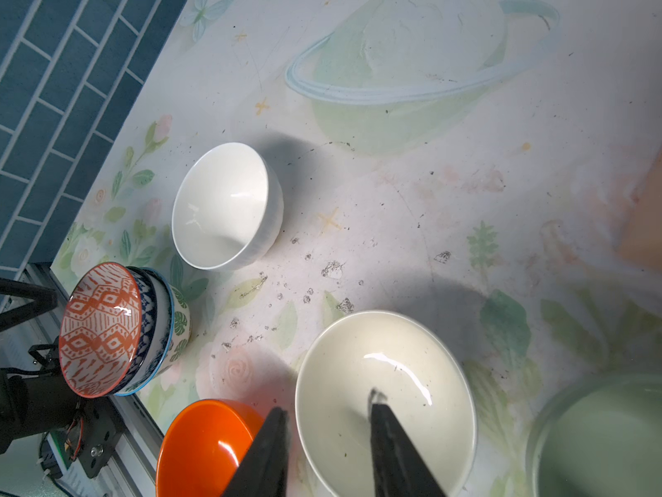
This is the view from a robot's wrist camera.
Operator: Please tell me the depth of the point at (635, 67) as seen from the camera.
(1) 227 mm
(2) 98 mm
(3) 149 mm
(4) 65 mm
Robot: 1
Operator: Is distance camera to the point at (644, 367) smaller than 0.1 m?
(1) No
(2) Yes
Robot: 1
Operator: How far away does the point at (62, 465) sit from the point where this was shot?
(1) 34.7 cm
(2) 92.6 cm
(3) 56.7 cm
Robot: 1
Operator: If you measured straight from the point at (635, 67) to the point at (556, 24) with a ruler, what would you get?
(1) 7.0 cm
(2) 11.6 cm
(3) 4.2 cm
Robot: 1
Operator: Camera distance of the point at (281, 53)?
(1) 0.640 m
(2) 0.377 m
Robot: 2
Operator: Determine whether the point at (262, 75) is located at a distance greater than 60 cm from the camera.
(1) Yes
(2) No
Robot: 2
